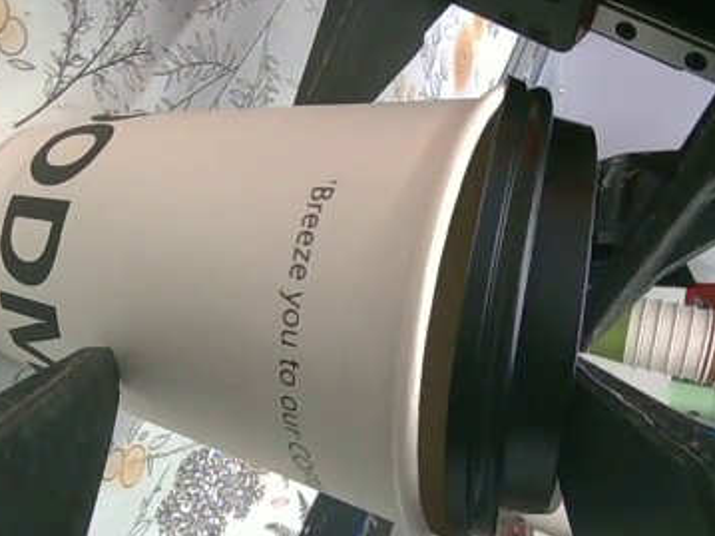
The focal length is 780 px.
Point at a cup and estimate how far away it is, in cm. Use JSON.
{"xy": [327, 291], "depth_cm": 11.9}
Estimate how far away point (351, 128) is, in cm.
13.3
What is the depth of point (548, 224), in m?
0.119
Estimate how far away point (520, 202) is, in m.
0.118
